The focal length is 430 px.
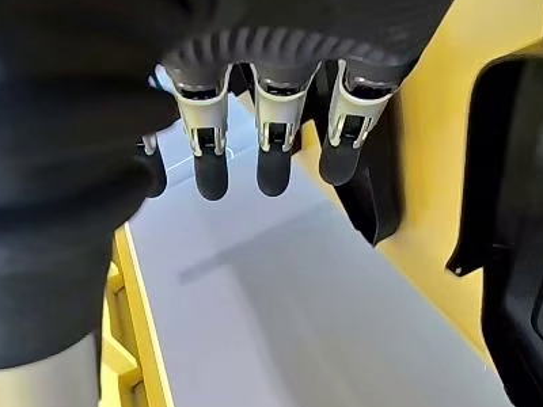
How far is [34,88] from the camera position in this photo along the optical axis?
47mm

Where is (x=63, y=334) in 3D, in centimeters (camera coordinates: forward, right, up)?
(6.2, -3.2, -2.0)

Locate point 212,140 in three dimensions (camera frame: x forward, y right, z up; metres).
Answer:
(0.171, -0.023, 0.024)

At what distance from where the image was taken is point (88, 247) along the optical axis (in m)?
0.06

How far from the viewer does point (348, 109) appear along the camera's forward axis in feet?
0.50

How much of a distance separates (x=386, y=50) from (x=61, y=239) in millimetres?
72

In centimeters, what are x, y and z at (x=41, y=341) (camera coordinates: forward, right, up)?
(6.0, -3.4, -2.0)

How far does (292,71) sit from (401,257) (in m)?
0.52

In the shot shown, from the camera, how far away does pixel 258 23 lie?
0.08 m

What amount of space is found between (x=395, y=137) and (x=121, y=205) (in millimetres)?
484

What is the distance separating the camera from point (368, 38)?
0.286ft

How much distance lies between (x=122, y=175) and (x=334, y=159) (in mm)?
125

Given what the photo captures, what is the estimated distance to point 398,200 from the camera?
57.9 centimetres

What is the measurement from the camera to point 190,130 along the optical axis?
16.5 centimetres

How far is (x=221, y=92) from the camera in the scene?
148 mm

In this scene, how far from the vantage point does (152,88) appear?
0.210 feet

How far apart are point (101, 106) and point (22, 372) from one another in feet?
0.14
